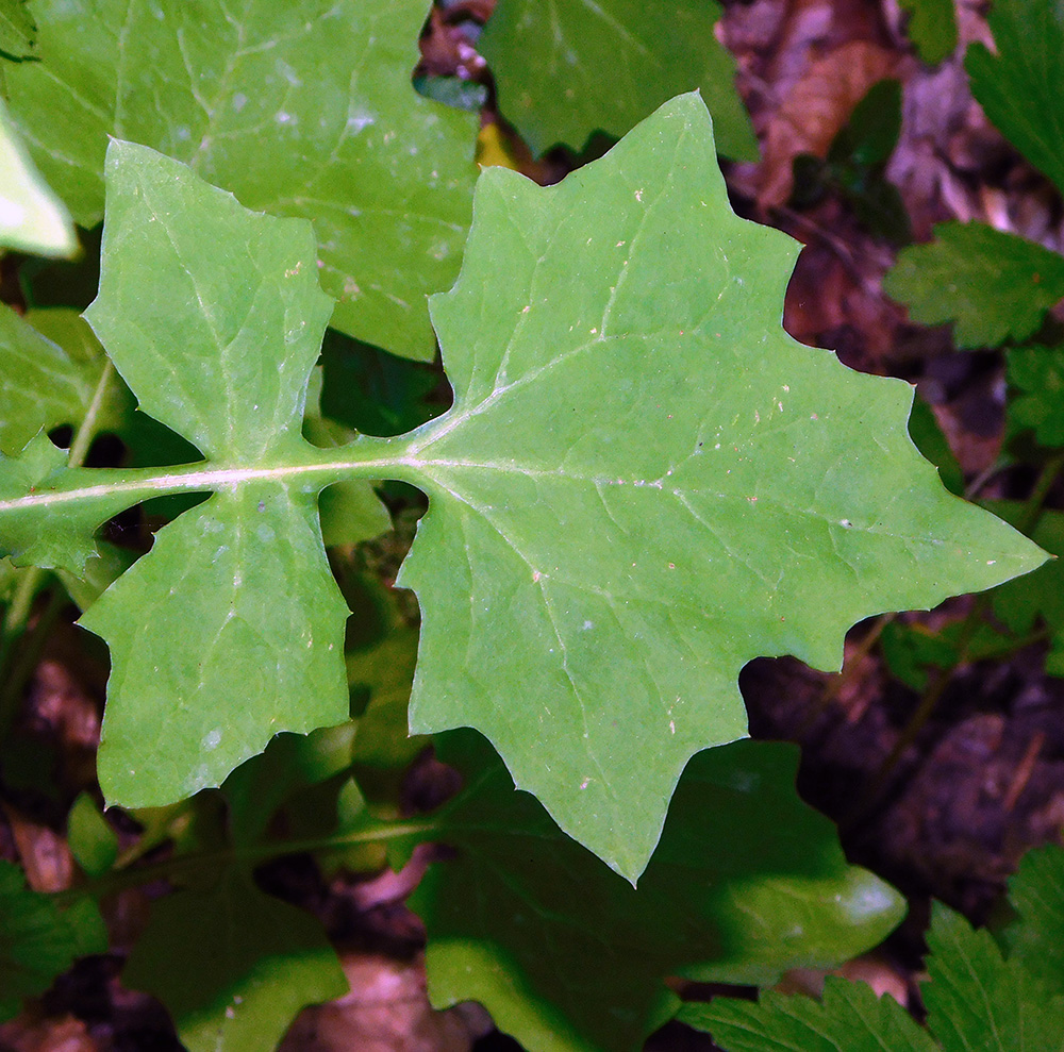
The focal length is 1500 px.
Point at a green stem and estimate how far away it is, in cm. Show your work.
Location: (242, 856)
Opposite edges: (53, 898), (436, 821)
Span in pixels = √((436 - 53)² + (898 - 821)²) = 391 px
Actual span ≈ 4.1 cm
Depth = focal length × actual span / span in pixels = 1500 × 4.1 / 391 = 15.7 cm
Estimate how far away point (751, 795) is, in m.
0.16
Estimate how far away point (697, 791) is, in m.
0.16
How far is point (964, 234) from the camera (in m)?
0.18
